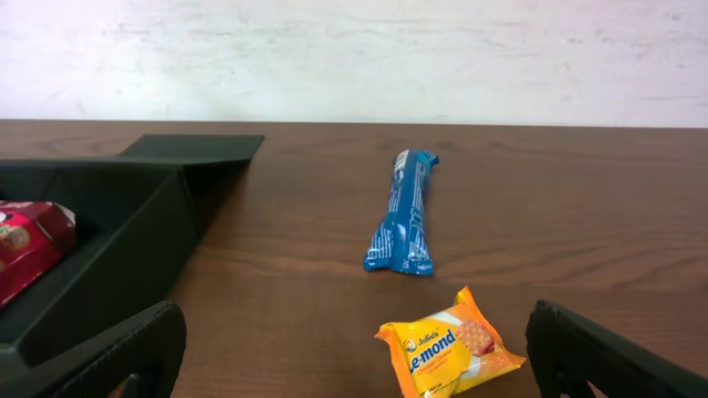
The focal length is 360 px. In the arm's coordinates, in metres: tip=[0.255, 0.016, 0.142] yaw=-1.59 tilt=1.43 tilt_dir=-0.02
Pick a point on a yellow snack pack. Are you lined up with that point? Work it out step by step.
Yellow snack pack: at (450, 355)
Where the gripper would land if it went straight down: below the image
Gap right in the image ~ 0.058 m
Gap up in the image ~ 0.079 m
Image right, in the arm's axes = (cos(yaw), sin(yaw)) = (cos(-1.59), sin(-1.59)) = (-0.019, -1.000)
Image up, in the arm's axes = (-sin(yaw), cos(yaw)) = (1.000, -0.019)
Move = gap right * image right + gap up * image up = 0.058 * (-0.019, -1.000) + 0.079 * (1.000, -0.019) = (0.078, -0.060) m
New position = tip + move = (0.255, 0.016) + (0.078, -0.060) = (0.333, -0.044) m
Distance to move = sqrt(0.078**2 + (-0.060)**2) = 0.098 m
Lined up (within 0.02 m)? 0.098 >= 0.02, so no
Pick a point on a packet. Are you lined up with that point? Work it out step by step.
Packet: at (396, 252)
Where the gripper would land if it went straight down: below the image
Gap right in the image ~ 0.033 m
Gap up in the image ~ 0.176 m
Image right, in the arm's axes = (cos(yaw), sin(yaw)) = (cos(-1.59), sin(-1.59)) = (-0.019, -1.000)
Image up, in the arm's axes = (-sin(yaw), cos(yaw)) = (1.000, -0.019)
Move = gap right * image right + gap up * image up = 0.033 * (-0.019, -1.000) + 0.176 * (1.000, -0.019) = (0.175, -0.036) m
New position = tip + move = (0.255, 0.016) + (0.175, -0.036) = (0.430, -0.020) m
Distance to move = sqrt(0.175**2 + (-0.036)**2) = 0.179 m
Lined up (within 0.02 m)? 0.179 >= 0.02, so no
